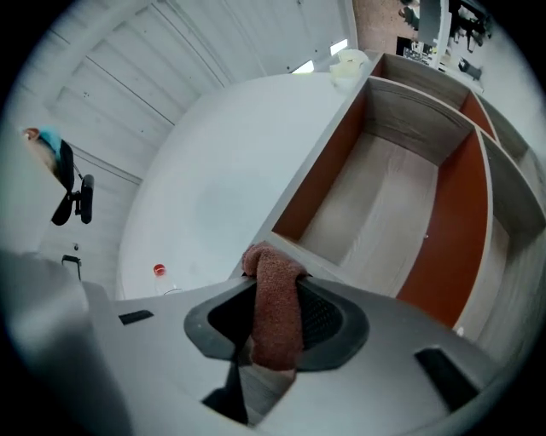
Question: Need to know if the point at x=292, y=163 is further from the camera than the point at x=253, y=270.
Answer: Yes

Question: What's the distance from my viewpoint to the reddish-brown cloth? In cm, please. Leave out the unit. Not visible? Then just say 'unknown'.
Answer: 7.5

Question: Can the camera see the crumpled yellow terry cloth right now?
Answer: No

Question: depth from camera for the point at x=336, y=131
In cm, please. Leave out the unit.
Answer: 12.9

